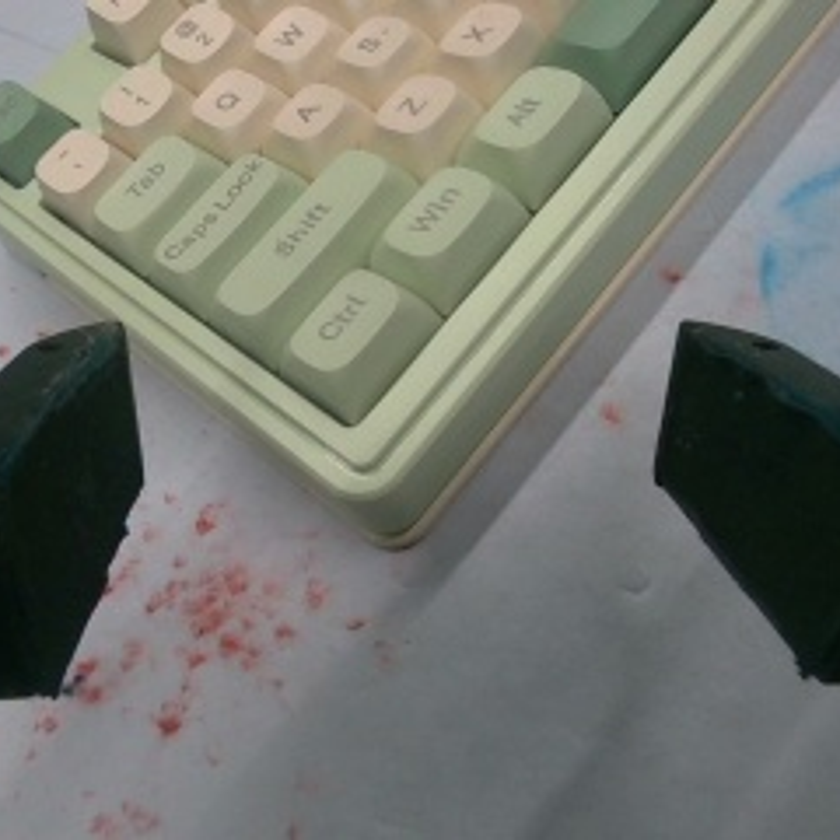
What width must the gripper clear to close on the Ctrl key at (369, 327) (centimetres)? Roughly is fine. 2 centimetres
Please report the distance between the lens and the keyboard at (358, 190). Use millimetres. 128 millimetres
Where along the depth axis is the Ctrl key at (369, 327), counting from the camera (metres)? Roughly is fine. 0.12 metres
